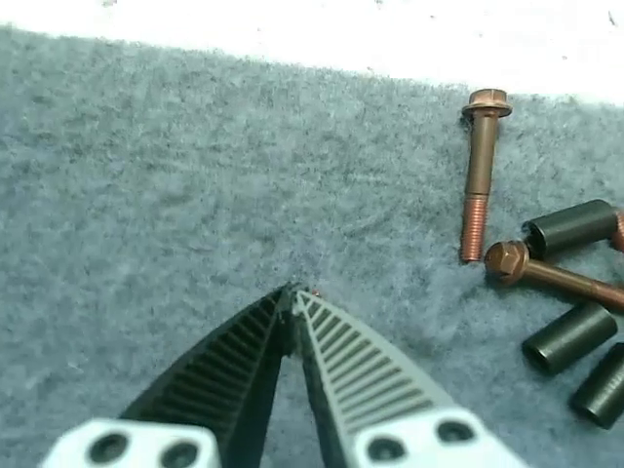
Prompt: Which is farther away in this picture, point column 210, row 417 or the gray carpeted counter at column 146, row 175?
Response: The gray carpeted counter at column 146, row 175

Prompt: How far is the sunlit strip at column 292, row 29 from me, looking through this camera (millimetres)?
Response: 200 mm

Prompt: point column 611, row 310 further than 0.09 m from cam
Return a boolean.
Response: True

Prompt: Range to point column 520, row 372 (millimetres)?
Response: 195 mm

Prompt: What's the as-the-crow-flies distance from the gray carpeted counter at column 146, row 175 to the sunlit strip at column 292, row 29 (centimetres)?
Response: 9 cm

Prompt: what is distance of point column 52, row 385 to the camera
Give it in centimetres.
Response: 18 cm

